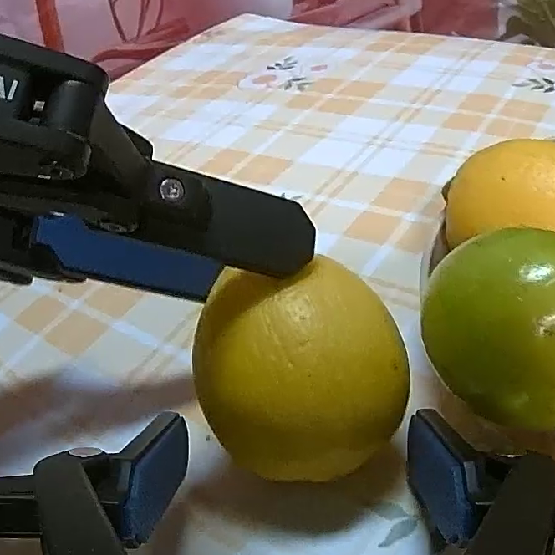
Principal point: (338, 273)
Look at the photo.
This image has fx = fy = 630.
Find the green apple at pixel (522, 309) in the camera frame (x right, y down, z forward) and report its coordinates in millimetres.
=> (47, 7, 123)
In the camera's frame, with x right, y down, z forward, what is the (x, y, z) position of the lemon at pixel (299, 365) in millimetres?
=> (0, 18, 125)
